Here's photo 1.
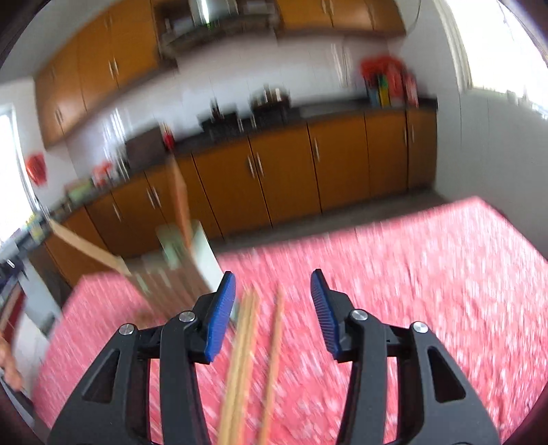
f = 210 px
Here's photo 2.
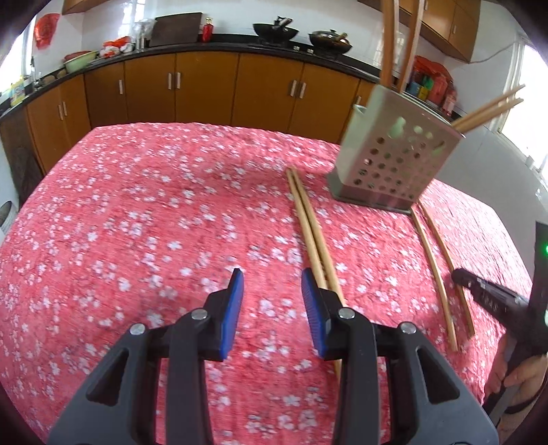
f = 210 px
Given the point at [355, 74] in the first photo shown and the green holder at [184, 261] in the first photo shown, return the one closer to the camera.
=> the green holder at [184, 261] in the first photo shown
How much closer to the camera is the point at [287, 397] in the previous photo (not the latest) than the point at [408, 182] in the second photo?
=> 3.4 cm
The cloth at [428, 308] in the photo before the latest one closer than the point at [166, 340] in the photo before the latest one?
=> no
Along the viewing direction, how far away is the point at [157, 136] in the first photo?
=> approx. 157.8 cm
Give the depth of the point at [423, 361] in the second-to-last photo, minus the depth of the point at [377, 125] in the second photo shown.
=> -12.2 cm
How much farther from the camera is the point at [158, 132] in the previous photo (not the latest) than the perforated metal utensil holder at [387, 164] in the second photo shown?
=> 136.5 cm
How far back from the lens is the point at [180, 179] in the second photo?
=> approx. 21.9 cm
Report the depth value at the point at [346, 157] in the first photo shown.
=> approx. 134.4 cm
